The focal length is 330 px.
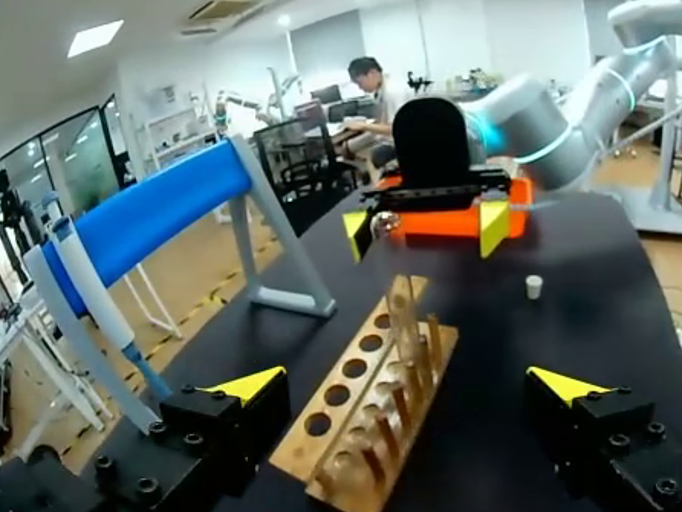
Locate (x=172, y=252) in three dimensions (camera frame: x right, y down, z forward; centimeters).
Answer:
(-181.6, -2.9, 313.3)

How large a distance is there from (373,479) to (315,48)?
21.539 feet

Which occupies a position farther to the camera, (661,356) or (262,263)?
(262,263)

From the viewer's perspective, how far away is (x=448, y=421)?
27.5 centimetres

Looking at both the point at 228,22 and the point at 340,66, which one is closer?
the point at 228,22

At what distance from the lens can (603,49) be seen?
2.860 meters

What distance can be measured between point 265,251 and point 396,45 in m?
4.269

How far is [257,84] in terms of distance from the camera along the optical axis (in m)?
5.264

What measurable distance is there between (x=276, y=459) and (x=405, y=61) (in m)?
5.674

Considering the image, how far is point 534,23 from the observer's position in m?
3.207

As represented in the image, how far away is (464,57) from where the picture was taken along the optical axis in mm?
4059

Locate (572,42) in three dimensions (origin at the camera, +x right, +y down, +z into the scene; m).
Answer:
(3.177, -3.211, 3.054)

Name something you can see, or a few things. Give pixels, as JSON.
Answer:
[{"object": "rack", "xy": [366, 408]}, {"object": "pipette", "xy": [89, 298]}]

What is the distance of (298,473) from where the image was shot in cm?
18.8

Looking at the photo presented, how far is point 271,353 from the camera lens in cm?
42.4

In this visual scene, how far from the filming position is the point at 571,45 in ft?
10.152

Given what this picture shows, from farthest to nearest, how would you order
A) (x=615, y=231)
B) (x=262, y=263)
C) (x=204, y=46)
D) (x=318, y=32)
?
1. (x=318, y=32)
2. (x=204, y=46)
3. (x=262, y=263)
4. (x=615, y=231)

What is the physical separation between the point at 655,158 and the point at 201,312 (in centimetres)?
512.0
